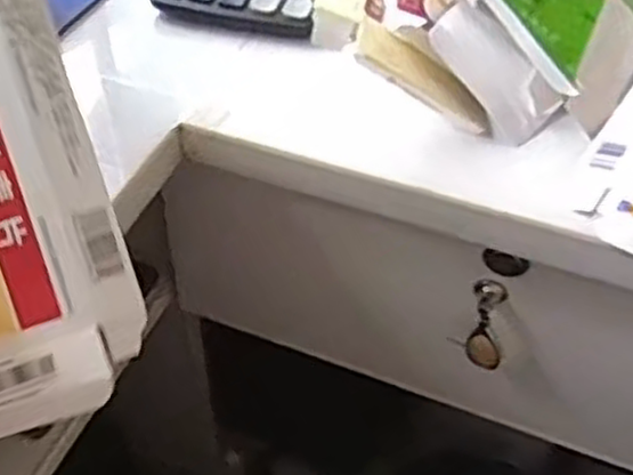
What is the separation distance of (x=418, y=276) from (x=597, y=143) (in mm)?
132

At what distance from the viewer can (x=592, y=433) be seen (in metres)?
0.56

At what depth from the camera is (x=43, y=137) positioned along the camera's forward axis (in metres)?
0.29

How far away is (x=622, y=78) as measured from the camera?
474 mm

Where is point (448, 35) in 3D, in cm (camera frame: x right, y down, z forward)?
(6.7, -10.4, 44.6)

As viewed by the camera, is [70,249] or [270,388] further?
[270,388]

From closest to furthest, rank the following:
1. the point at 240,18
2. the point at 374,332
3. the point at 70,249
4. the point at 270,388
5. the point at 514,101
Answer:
the point at 70,249, the point at 514,101, the point at 240,18, the point at 374,332, the point at 270,388

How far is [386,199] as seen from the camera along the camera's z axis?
0.45m

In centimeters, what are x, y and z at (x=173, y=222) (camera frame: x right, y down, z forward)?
(-10.2, -1.1, 57.3)

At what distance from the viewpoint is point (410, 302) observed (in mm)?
543

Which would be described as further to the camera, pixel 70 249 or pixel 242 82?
pixel 242 82

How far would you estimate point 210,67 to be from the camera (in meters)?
0.53

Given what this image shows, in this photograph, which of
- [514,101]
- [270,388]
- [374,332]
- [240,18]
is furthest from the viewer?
[270,388]

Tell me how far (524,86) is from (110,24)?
28.1 centimetres

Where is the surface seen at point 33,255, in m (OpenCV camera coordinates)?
(-0.103, 0.006, 0.288)

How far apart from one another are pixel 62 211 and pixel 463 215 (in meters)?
0.22

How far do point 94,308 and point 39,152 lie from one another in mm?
60

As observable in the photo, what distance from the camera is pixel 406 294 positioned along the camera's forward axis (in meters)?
0.54

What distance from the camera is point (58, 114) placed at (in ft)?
0.95

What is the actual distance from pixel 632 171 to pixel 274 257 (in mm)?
229

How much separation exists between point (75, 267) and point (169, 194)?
0.27 meters

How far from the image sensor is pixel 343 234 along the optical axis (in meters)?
0.51

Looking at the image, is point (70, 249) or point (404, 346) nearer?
point (70, 249)
